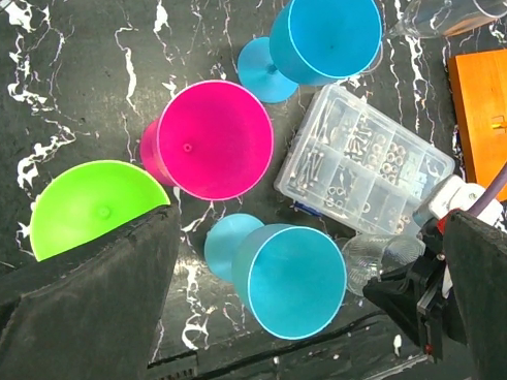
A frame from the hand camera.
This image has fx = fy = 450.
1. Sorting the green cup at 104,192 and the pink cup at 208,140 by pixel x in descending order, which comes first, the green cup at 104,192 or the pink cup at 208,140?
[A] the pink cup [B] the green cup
[A] the pink cup
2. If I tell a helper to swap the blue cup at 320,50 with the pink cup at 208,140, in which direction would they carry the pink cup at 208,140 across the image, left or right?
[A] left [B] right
[B] right
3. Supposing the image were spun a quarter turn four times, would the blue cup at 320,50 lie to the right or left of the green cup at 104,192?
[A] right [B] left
[A] right
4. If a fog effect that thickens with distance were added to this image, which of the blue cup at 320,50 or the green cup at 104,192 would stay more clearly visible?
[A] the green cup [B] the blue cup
[A] the green cup
